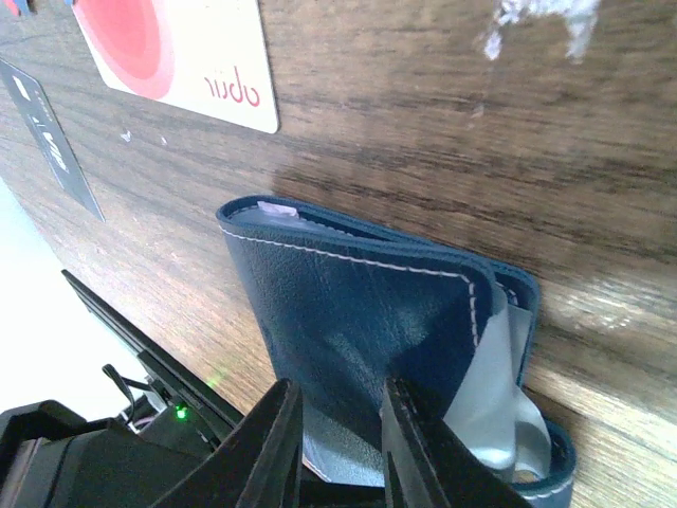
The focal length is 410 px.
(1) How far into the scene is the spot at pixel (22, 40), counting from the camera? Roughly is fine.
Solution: 0.17m
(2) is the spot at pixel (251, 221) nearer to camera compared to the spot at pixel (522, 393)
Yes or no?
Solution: no
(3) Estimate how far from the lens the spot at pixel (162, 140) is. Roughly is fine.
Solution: 0.14m
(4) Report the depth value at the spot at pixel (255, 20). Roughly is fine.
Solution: 0.08m
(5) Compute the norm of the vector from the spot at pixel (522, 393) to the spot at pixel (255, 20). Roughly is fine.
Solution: 0.09m
